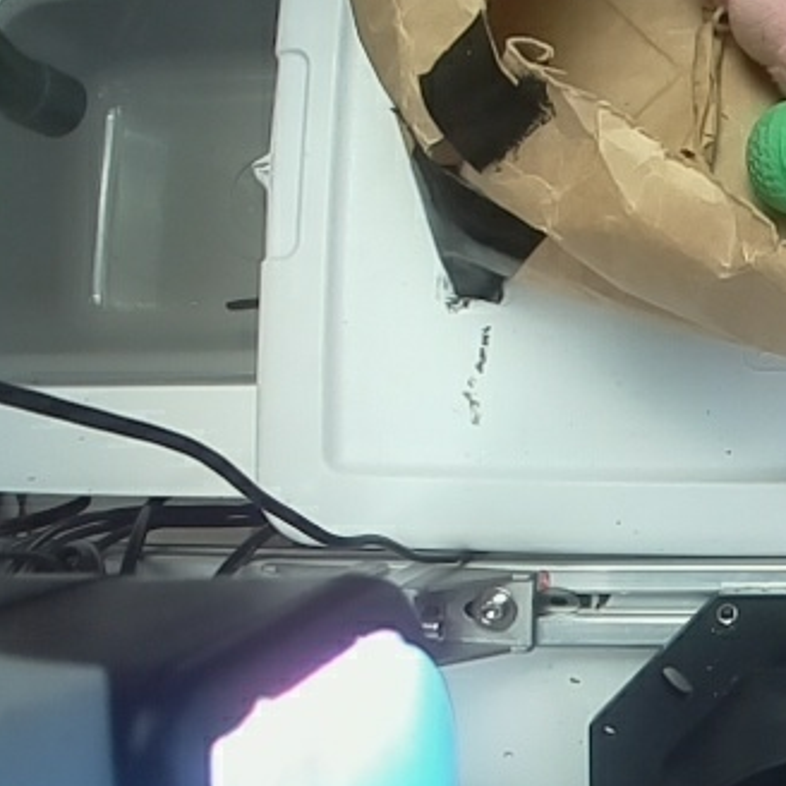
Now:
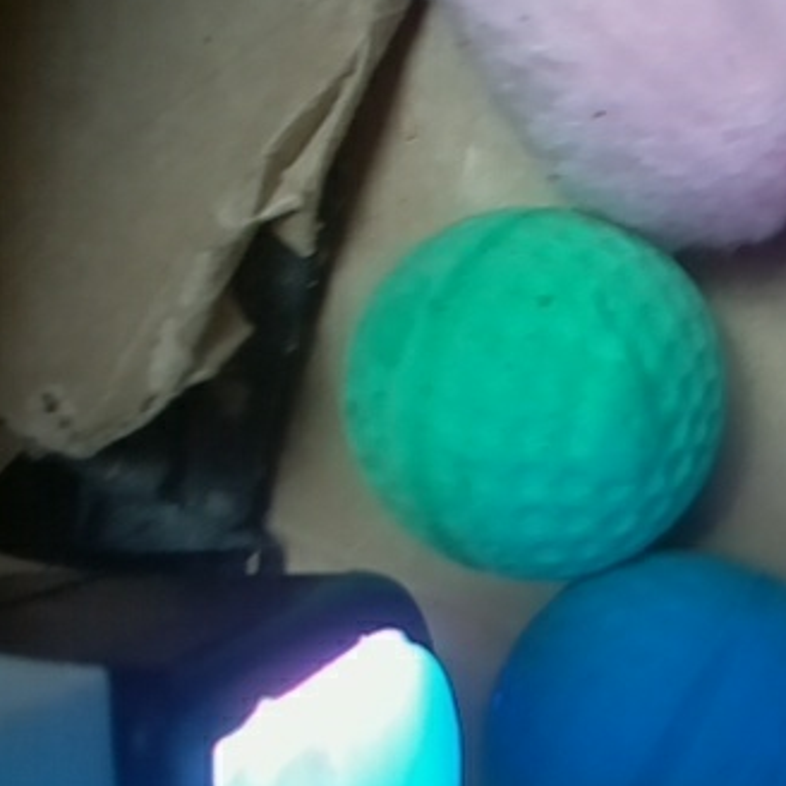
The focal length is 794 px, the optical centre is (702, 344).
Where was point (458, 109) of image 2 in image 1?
[743, 102]
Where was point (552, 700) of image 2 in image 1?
out of view
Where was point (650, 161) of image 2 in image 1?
out of view
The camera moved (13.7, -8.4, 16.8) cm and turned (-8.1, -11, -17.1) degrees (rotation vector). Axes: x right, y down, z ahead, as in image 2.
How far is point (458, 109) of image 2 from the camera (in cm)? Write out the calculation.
Same point in image 1: (743, 102)
Lens distortion: small
Without the rotation = (743, 102) rotated by (8.1, 11, 17.1) degrees = (999, 11)
Shift in x = 999 - 458 = 541 px
Pixels from centre = 999 - 702 = 297 px
Depth = (focal length × move right - pixels from centre × move ahead) / shift = (794 × 13.7 - 297 × 16.8) / 541 = (10877.8 - 4989.6) / 541 = 5888.2 / 541 = 10.9 cm
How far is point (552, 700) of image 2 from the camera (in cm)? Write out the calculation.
Same point in image 1: out of view, so can't triangulate
Depth by eye ≈ 7.8 cm
